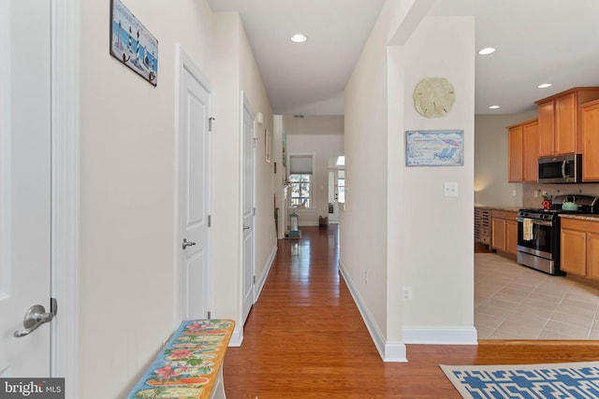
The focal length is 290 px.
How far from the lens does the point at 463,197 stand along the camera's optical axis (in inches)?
97.7

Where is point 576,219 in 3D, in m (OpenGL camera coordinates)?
(3.88, -0.28, -4.05)

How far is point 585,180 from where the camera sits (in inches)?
169

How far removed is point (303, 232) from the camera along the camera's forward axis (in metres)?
9.05

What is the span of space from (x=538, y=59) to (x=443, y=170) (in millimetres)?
2359

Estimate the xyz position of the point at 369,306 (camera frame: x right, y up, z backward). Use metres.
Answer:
(0.68, -1.05, -2.81)

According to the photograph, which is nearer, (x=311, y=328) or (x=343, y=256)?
(x=311, y=328)

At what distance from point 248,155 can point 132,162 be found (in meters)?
1.82

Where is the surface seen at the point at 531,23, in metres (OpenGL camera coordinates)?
(2.15, 1.64, -2.69)

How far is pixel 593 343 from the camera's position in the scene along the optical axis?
247 centimetres

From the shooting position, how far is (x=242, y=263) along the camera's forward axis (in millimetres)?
2652

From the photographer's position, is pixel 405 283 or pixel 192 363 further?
pixel 405 283

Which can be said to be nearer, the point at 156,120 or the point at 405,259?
the point at 156,120

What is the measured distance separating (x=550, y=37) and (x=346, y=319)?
3.55 m

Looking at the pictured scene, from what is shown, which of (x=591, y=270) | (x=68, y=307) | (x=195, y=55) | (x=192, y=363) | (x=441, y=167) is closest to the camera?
(x=68, y=307)

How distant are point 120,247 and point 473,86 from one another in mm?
2843

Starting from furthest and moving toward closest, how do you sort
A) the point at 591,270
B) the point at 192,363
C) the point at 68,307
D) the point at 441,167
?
the point at 591,270 > the point at 441,167 > the point at 192,363 > the point at 68,307

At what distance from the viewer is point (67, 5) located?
0.91m

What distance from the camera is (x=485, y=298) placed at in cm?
346

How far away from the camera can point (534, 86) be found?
4352mm

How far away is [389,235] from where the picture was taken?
7.43 feet

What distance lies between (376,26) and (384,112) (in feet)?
2.97

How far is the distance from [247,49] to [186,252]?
2.15 m
